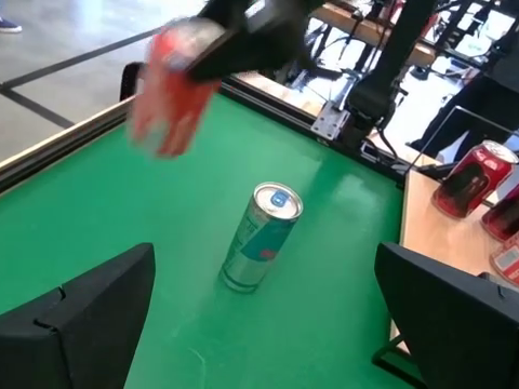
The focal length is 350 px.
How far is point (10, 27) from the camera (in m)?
2.199
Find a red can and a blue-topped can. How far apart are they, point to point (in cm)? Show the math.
Red can: at (483, 169), depth ≈ 53.4 cm
Blue-topped can: at (275, 206), depth ≈ 34.4 cm
Difference in the image plane ≈ 34.9 cm
Depth difference = 53.4 - 34.4 = 19.0 cm
Total distance = √(difference in the image plane² + depth difference²) = √(34.9² + 19.0²) = 39.7 cm
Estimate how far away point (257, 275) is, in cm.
40.2
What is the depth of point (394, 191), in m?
0.699
